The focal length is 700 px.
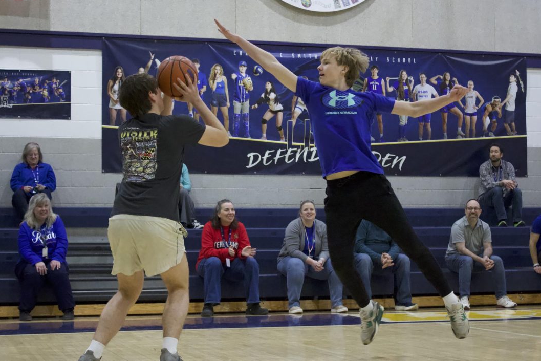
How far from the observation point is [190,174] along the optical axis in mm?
10227

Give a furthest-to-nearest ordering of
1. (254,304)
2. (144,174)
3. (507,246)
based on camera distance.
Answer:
(507,246) > (254,304) > (144,174)

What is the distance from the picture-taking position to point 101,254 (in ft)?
29.5

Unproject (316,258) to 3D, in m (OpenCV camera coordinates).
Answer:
(0.56, 0.95, 8.57)

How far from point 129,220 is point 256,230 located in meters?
5.78

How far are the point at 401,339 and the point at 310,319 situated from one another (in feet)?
6.56

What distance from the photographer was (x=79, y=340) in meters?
5.37

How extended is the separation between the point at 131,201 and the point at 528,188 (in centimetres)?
906

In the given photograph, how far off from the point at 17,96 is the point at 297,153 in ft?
13.3

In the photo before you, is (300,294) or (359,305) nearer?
(359,305)

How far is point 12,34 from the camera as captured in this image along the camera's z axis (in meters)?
9.76

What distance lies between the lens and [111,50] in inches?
395

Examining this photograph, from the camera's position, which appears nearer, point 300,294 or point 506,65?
point 300,294

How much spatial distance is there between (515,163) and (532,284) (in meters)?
2.75

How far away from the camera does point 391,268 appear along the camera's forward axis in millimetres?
8584

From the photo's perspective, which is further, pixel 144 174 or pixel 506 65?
pixel 506 65

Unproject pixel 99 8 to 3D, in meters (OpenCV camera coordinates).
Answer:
(-2.44, -2.45, 10.07)

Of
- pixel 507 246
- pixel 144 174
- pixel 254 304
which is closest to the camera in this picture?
pixel 144 174

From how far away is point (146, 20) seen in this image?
10226mm

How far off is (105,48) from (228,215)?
11.3 ft

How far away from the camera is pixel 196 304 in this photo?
8200 mm

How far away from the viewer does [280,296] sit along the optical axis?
8.50 m

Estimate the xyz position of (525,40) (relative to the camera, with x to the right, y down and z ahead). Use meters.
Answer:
(4.19, -2.30, 11.51)
